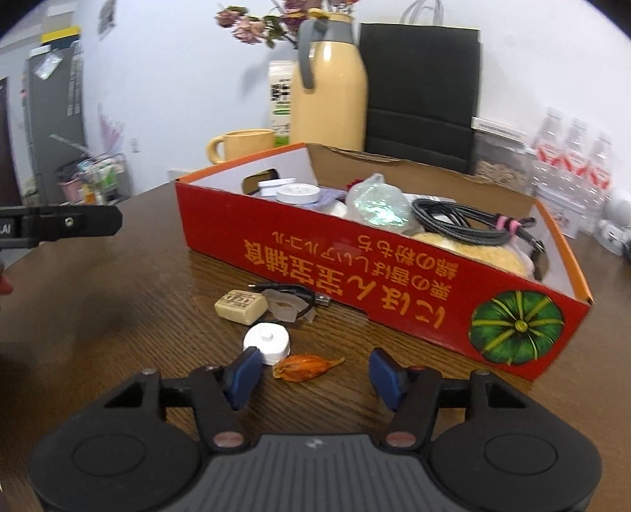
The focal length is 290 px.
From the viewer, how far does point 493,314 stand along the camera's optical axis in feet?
0.473

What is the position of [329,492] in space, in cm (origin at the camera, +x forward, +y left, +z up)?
(4.1, -0.2, -3.6)

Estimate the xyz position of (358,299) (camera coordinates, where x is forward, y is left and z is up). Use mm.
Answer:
(193, -28, -10)

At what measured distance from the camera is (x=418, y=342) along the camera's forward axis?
18.4 cm

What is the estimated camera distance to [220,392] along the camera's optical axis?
77 mm

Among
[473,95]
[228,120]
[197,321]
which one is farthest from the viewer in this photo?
[228,120]

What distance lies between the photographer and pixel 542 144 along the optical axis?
0.390 metres

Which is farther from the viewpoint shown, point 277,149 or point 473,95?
point 473,95

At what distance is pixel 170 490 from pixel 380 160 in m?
0.383

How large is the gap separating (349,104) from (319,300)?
383mm

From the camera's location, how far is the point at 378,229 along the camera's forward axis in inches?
6.15

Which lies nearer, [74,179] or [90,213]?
[90,213]

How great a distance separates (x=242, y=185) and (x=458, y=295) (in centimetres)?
24.8

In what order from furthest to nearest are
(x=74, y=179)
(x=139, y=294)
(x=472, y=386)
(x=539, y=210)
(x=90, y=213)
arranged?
(x=74, y=179), (x=539, y=210), (x=139, y=294), (x=90, y=213), (x=472, y=386)

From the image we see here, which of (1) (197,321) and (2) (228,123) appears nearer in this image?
(1) (197,321)

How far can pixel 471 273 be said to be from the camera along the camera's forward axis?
0.460 ft

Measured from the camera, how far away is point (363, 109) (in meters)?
0.447

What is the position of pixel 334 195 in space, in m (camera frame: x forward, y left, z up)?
(0.276, -0.018, 0.087)

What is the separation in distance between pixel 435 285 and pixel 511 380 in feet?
0.285

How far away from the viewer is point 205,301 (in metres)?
0.211

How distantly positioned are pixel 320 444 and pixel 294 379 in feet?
0.340

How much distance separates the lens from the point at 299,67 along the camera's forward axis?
36.8 cm

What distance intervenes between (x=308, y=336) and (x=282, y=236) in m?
0.069
